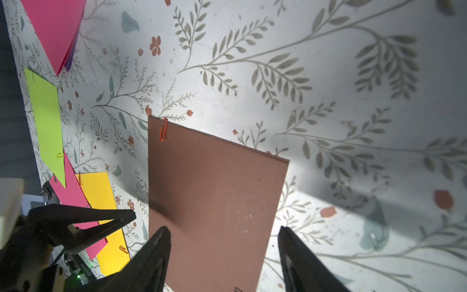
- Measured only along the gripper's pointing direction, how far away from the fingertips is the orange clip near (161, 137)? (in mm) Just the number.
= 94
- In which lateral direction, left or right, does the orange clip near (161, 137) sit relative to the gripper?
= left
